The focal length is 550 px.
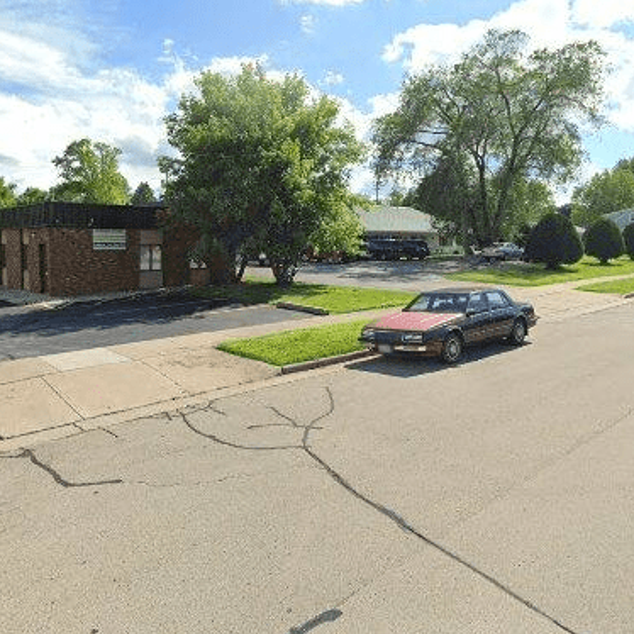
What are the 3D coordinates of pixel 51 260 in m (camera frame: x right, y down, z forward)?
(-10.56, -2.34, 21.47)

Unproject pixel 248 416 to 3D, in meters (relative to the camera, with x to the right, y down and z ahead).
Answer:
(-1.00, 1.36, 8.18)

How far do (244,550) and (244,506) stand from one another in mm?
757

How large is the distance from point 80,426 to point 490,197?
4857 cm

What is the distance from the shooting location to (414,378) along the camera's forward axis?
33.5 feet

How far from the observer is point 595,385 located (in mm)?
9730

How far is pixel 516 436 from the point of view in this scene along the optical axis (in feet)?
23.9

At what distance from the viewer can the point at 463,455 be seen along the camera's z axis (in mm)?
6680

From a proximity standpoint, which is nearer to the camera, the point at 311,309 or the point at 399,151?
the point at 311,309

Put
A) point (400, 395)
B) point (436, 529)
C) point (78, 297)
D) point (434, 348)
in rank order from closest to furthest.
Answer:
1. point (436, 529)
2. point (400, 395)
3. point (434, 348)
4. point (78, 297)

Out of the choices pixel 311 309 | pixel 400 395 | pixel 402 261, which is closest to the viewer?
pixel 400 395

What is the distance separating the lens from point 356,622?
12.8ft

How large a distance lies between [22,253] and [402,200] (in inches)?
1891

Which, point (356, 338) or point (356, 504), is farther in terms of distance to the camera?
point (356, 338)

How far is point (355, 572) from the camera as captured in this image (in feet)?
14.6

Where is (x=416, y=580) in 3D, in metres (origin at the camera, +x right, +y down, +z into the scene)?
(0.71, 1.86, 4.35)

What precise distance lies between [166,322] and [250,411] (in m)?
8.25

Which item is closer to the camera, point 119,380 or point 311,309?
point 119,380

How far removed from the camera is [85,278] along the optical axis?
22111 millimetres

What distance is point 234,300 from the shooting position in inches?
801

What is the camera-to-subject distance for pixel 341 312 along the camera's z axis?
17404 millimetres

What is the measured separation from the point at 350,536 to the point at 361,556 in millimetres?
311

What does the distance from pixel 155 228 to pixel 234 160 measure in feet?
17.8
